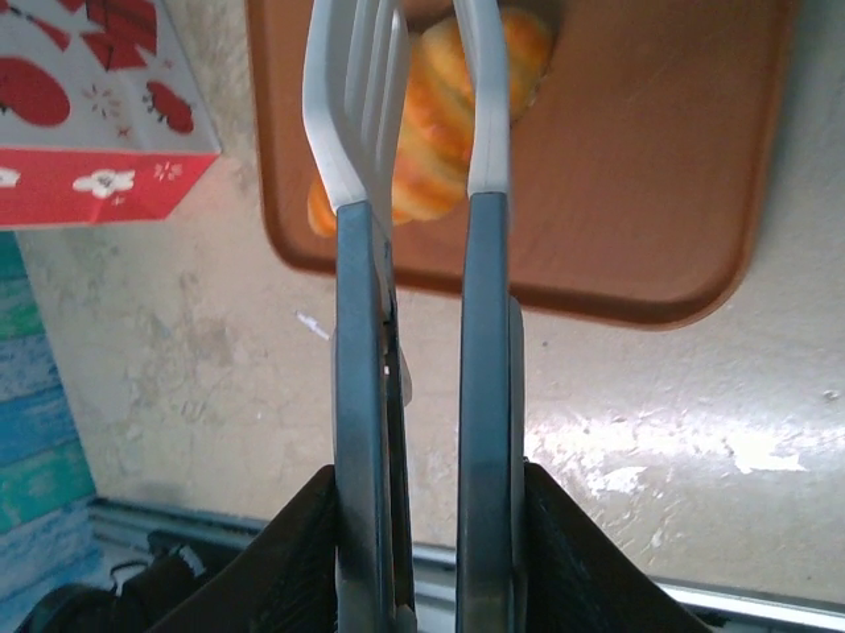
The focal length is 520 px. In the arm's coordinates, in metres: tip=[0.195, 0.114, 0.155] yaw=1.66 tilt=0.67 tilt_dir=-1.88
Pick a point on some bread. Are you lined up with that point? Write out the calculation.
Bread: at (439, 115)
Going straight down, the gripper lands at: (430, 489)
Gap right in the image ≈ -0.076 m
Gap up in the image ≈ 0.082 m
Image right, in the arm's axes = (cos(yaw), sin(yaw)) = (cos(1.66), sin(1.66)) = (-0.089, 0.996)
Image up, in the arm's axes = (-sin(yaw), cos(yaw)) = (-0.996, -0.089)
Move = gap right × image right + gap up × image up = -0.076 × (-0.089, 0.996) + 0.082 × (-0.996, -0.089) = (-0.075, -0.083) m
New position = tip + move = (0.195, 0.114) + (-0.075, -0.083) = (0.120, 0.031) m
Length of the move = √((-0.075)² + (-0.083)²) = 0.112 m
Lined up (within 0.02 m)? 0.112 ≥ 0.02, so no
